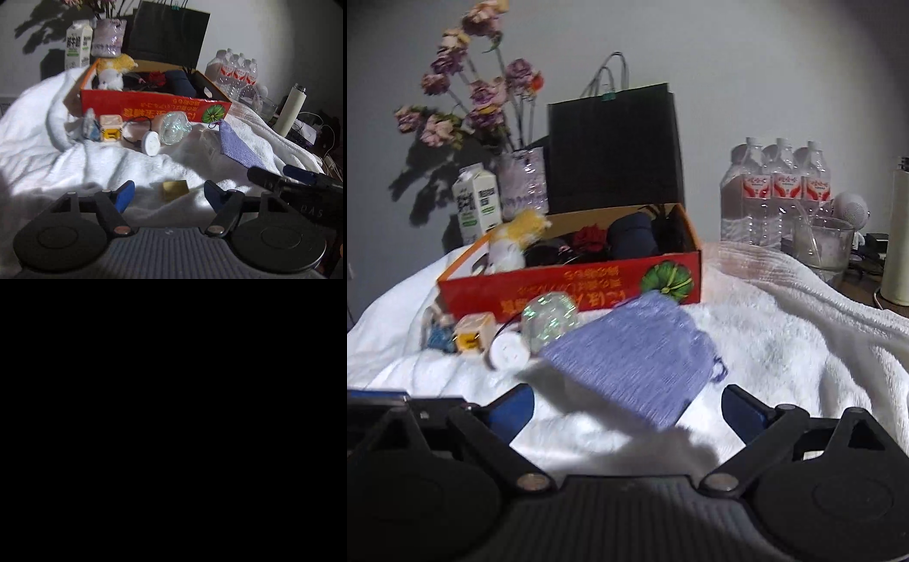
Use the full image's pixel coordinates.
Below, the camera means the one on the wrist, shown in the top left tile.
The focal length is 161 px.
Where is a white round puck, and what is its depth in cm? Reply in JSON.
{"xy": [151, 143], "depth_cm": 24.5}
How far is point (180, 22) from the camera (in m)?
0.425
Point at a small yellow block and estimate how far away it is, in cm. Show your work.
Location: (175, 190)
Edge pixels: (163, 192), (188, 188)
Span in pixels = sqrt((188 - 163)^2 + (192 - 188)^2) = 25 px
Physical span: about 3.1 cm
Distance = focal length * physical span / span in pixels = 161 * 3.1 / 25 = 20.0 cm
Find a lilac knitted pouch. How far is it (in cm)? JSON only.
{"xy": [236, 146], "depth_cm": 21.8}
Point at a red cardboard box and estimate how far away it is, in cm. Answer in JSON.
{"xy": [154, 108], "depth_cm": 30.6}
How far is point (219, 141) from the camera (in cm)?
22.5
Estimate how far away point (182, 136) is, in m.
0.267
